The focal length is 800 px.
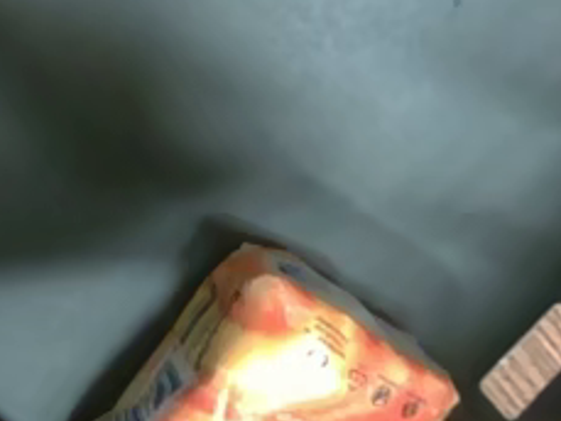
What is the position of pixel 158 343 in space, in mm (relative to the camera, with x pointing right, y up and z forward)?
(-27, -29, 174)

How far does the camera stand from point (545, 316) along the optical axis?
177 millimetres

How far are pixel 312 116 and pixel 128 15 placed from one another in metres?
0.04

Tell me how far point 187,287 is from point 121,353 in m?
0.02

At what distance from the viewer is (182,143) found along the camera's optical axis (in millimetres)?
157

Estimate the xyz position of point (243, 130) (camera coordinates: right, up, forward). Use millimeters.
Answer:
(-7, 16, 160)

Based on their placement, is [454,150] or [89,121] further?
[454,150]

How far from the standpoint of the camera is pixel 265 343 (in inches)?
5.92

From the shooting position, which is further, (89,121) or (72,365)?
(72,365)

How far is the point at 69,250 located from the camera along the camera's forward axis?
6.31 inches

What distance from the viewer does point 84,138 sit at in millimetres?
152

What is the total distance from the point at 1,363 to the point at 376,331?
0.257 feet

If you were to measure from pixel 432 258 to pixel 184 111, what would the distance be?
2.66 inches

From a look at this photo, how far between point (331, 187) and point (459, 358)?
53 millimetres

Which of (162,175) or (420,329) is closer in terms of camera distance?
(162,175)

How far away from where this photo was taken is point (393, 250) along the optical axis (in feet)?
0.59

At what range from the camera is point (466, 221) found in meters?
0.18

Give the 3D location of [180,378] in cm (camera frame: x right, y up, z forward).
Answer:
(-2.0, -3.3, 15.8)

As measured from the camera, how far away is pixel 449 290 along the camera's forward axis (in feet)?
0.61

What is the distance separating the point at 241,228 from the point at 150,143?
0.090 ft

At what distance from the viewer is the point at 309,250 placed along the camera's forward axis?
175mm
